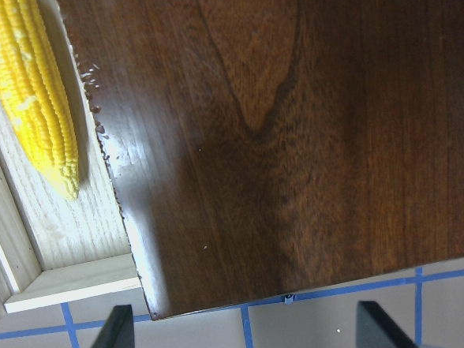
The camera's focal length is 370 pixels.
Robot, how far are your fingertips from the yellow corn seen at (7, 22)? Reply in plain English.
Distance is 25cm.
